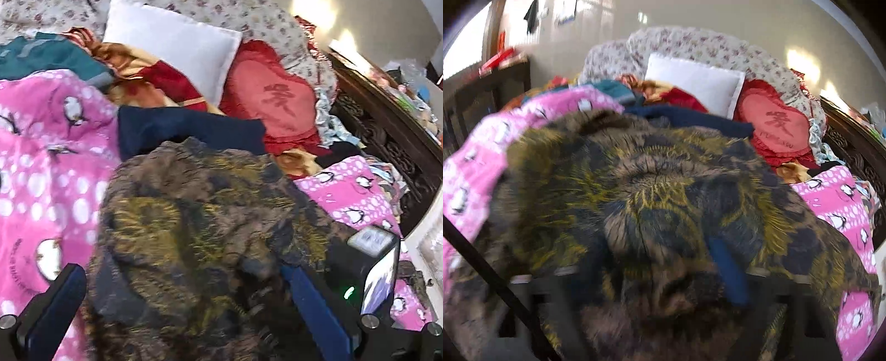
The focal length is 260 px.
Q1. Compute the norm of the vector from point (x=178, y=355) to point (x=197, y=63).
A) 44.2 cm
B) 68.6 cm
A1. B)

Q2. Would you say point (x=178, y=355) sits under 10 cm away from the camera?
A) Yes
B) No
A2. B)

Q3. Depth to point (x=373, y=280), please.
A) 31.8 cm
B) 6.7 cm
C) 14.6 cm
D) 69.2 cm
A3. C)

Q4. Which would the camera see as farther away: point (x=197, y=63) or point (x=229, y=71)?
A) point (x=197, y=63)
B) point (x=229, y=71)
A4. B)

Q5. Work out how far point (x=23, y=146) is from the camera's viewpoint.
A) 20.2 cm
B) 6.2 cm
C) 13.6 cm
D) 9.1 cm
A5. A)

